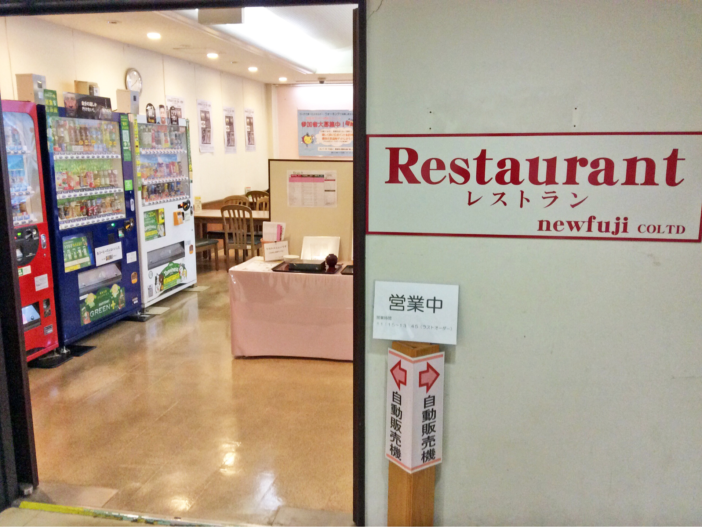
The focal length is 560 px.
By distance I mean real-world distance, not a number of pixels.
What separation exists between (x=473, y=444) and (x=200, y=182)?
6836mm

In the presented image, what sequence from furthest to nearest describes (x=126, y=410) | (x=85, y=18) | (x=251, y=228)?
(x=251, y=228) → (x=85, y=18) → (x=126, y=410)

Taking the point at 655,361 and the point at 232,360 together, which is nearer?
the point at 655,361

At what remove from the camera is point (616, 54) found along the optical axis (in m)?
1.72

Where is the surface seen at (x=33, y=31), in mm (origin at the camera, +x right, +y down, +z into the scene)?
(-2768, -2025, 4848)

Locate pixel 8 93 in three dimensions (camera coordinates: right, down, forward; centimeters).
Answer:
(-290, -144, 470)

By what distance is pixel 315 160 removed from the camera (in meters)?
4.16

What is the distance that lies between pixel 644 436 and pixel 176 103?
22.7 feet

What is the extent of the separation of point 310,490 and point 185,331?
2.57m

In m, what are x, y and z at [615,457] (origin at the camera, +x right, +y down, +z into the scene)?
(0.92, 0.67, 1.93)

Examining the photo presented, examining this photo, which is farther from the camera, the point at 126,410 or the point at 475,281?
the point at 126,410

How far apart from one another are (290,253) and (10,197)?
2351 millimetres

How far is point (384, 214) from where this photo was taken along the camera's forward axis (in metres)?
1.91

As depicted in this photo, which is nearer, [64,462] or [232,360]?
[64,462]

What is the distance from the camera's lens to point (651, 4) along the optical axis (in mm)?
1680

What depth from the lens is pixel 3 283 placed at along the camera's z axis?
7.47 feet

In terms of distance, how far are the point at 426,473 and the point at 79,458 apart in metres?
1.83

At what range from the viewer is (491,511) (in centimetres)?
204

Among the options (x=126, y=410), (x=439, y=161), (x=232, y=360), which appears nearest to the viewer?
(x=439, y=161)

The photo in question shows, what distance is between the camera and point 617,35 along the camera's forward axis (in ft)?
5.60

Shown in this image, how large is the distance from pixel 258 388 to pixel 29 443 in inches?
56.7

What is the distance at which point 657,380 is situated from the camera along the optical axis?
1.86 meters

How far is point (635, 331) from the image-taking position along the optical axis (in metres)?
1.85
